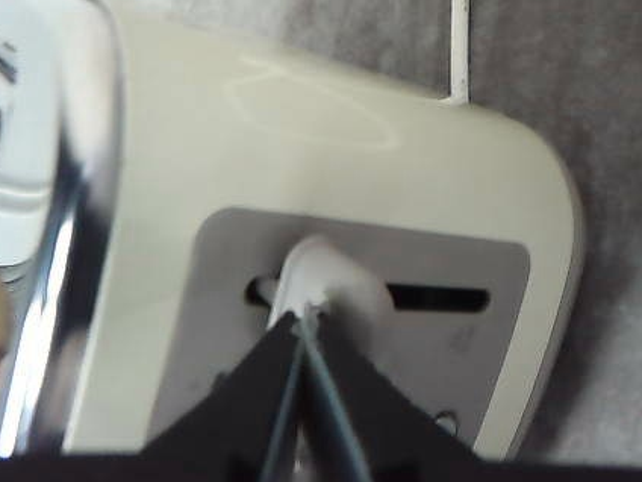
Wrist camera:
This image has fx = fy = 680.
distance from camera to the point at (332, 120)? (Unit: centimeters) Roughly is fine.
16

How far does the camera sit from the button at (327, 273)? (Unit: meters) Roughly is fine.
0.14

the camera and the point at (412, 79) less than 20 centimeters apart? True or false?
false

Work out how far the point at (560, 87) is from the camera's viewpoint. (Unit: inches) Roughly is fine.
10

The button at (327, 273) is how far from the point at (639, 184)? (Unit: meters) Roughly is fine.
0.14

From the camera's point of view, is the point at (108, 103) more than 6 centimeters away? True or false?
true

